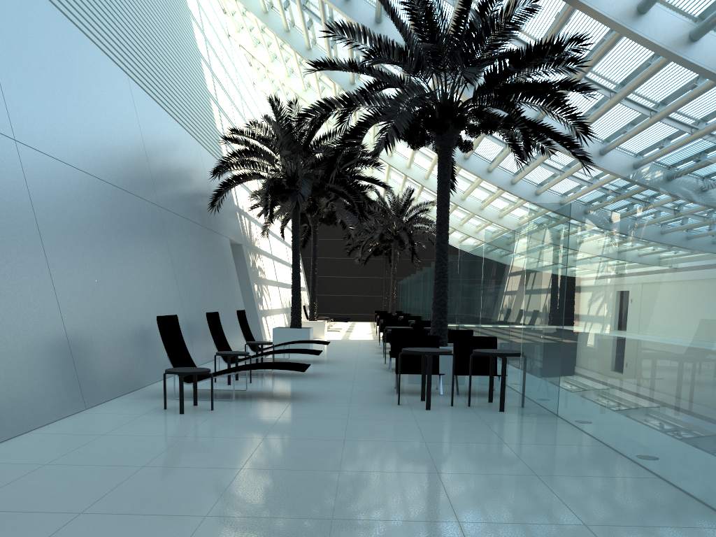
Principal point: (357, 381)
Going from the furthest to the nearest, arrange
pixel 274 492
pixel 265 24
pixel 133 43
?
1. pixel 265 24
2. pixel 133 43
3. pixel 274 492

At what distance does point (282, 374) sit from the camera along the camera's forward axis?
11.6 meters

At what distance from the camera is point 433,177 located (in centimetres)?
2776

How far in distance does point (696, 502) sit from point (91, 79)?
1052cm

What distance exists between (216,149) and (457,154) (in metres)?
8.47

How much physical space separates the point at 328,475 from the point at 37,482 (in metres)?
2.21

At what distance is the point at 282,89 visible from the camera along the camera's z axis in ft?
101

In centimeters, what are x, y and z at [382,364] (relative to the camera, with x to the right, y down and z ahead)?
(54, -39, 1370)

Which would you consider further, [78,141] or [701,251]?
[78,141]

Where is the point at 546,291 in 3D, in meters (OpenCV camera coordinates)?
(2.35, -1.12, 7.60)

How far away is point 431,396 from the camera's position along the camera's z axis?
918 centimetres

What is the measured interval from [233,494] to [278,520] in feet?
2.10

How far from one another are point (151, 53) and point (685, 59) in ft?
36.1

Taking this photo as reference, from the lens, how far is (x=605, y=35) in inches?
453

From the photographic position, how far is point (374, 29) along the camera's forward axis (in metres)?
15.6

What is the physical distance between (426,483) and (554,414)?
362cm

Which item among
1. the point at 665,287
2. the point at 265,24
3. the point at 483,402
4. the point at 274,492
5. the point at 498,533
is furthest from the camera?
the point at 265,24

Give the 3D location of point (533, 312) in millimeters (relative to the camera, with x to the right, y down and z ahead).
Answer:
(2203, -865, 7638)

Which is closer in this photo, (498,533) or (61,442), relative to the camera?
(498,533)

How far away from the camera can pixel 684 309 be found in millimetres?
4742

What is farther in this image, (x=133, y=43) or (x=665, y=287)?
(x=133, y=43)

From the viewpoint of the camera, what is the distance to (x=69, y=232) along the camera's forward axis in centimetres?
809

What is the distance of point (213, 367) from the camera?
12.5m
